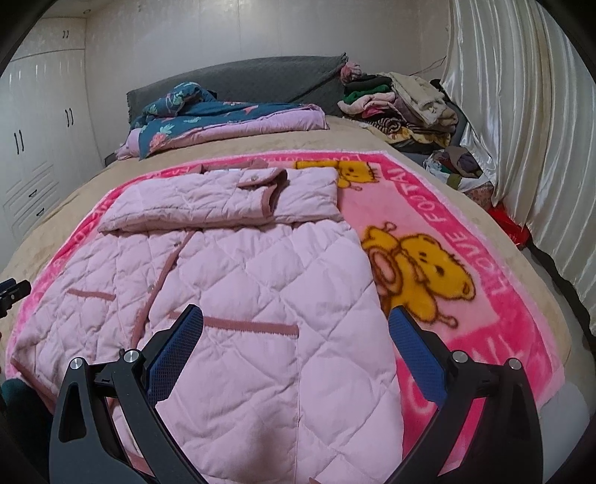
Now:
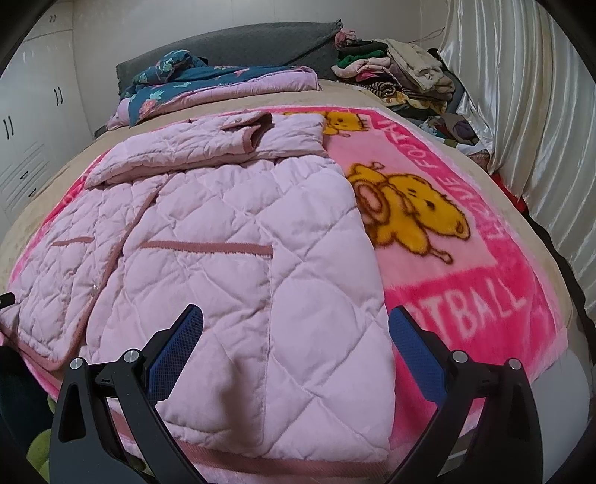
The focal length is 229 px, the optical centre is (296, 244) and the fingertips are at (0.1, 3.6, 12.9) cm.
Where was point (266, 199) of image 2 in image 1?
[289, 275]
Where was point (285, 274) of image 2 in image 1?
[311, 353]
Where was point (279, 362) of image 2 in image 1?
[308, 428]
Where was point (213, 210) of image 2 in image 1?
[238, 284]
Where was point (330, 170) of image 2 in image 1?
[347, 240]
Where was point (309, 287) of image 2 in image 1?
[332, 365]
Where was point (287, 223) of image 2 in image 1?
[312, 304]
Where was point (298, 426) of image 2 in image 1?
[324, 475]
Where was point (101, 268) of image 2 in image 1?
[128, 333]
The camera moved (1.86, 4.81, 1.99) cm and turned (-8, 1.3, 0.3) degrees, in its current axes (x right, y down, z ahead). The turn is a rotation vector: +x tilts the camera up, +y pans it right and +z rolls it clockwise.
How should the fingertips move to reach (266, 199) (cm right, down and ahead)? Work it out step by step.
Match in image 1: (289, 275)
Lens distortion: small
With the camera's turn undone = (289, 275) rotated by (8, -1.3, -0.3) degrees = (284, 243)
Parallax in y = 243 − 199 = 44 px
Pixels from centre = 243 − 244 = -1 px
Depth = (focal length × move down − pixels from centre × move ahead) ÷ parallax = (229 × 4.81 − (-1) × 1.99) ÷ 44 = (1101.49 − (-1.99)) ÷ 44 = 1103.48 ÷ 44 = 25.1 cm
Right of the camera = (x − centre x) × depth ÷ focal length = (266 − 296) × 25.1 ÷ 229 = -3.3 cm
Down from the camera = (y − centre y) × depth ÷ focal length = (199 − 244) × 25.1 ÷ 229 = -4.9 cm
From the fingertips = (right, down, depth) − fingertips = (-3.3, -4.9, 25.1) − (0.1, 3.6, 12.9) = (-3.4, -8.5, 12.2) cm
Would the fingertips close on that exact spot? no
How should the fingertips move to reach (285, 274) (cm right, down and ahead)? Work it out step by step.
Match in image 1: (311, 353)
Lens distortion: too large to triangulate
Depth ≈ 18.4 cm
Right of the camera = (x − centre x) × depth ÷ focal length = (285 − 296) × 18.4 ÷ 229 = -0.9 cm
Down from the camera = (y − centre y) × depth ÷ focal length = (274 − 244) × 18.4 ÷ 229 = 2.4 cm
From the fingertips = (right, down, depth) − fingertips = (-0.9, 2.4, 18.4) − (0.1, 3.6, 12.9) = (-1.0, -1.2, 5.5) cm
Would the fingertips close on that exact spot? no
